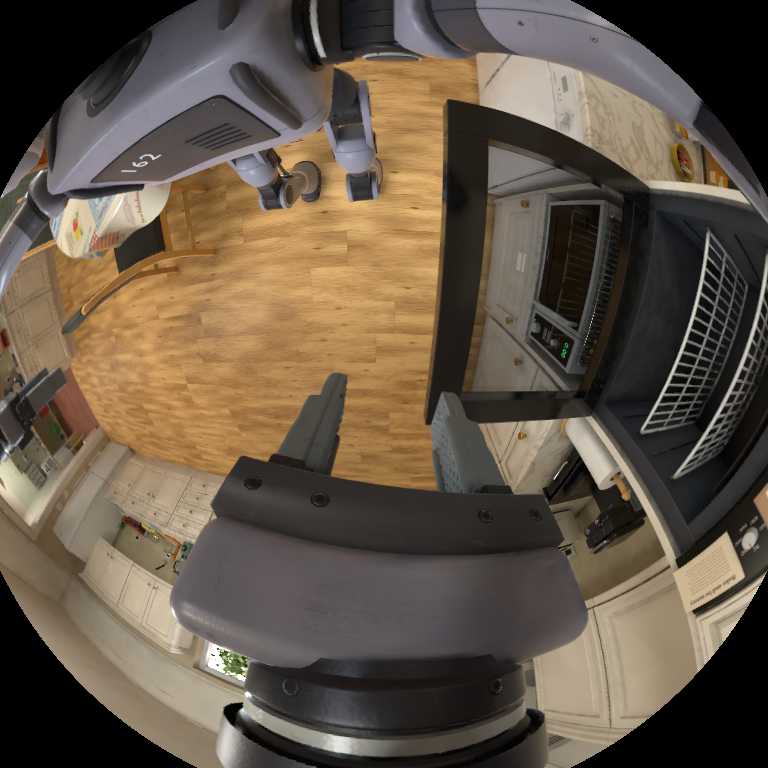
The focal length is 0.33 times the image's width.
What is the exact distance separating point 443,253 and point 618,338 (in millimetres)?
432

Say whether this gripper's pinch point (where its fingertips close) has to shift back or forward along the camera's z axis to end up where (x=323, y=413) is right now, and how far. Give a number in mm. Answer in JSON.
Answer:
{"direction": "back", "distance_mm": 48}

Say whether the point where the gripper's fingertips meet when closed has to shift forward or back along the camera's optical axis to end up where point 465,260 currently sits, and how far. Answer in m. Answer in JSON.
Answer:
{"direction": "forward", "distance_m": 0.174}

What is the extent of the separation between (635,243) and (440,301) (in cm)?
43.9

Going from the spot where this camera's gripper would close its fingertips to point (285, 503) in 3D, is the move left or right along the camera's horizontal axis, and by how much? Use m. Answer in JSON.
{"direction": "left", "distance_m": 0.027}

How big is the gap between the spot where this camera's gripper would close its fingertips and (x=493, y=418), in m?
0.406

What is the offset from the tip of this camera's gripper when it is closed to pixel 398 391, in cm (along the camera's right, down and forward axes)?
(8.9, 3.7, 150.4)

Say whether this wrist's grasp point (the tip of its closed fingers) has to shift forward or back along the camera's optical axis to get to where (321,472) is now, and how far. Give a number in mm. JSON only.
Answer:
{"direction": "back", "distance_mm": 72}

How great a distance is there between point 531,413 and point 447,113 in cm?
56.5

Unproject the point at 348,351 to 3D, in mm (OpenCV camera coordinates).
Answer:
(-211, -193, 1508)

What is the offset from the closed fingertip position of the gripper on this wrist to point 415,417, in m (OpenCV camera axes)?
(0.215, 0.222, 1.621)

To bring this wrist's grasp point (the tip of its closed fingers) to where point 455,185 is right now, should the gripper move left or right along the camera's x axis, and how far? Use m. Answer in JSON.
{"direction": "right", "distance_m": 0.093}

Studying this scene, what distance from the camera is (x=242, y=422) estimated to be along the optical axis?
186.5 centimetres

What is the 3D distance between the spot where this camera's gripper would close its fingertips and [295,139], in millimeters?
381

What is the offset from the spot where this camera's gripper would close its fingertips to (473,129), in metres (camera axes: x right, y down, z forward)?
(0.119, -0.362, 0.061)

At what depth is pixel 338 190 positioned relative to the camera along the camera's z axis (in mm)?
1009

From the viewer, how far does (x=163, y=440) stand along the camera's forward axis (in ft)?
6.945

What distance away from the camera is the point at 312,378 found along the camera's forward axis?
1.618 m

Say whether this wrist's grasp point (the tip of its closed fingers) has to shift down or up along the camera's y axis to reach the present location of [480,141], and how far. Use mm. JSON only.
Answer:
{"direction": "up", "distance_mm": 346}

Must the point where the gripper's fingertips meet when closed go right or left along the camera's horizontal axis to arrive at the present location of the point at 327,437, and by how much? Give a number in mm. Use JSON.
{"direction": "left", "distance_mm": 26}
